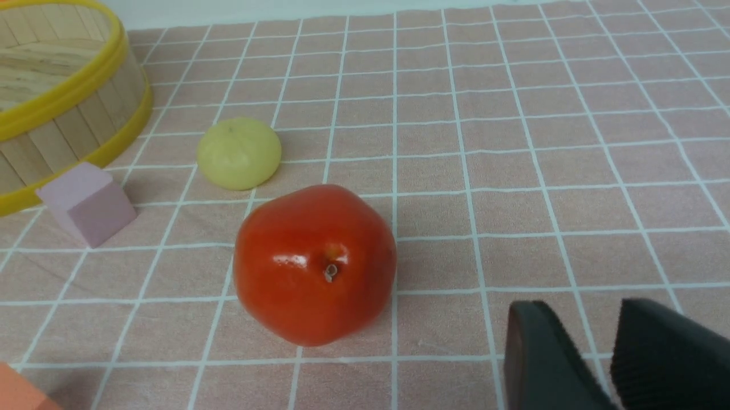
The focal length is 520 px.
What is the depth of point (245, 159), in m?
0.339
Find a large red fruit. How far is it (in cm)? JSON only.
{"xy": [315, 258], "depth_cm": 21.8}
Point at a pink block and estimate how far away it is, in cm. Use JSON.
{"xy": [87, 203], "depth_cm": 31.0}
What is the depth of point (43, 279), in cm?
31.4
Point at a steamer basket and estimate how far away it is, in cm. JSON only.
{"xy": [74, 86], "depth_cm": 35.2}
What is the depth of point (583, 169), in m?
0.348
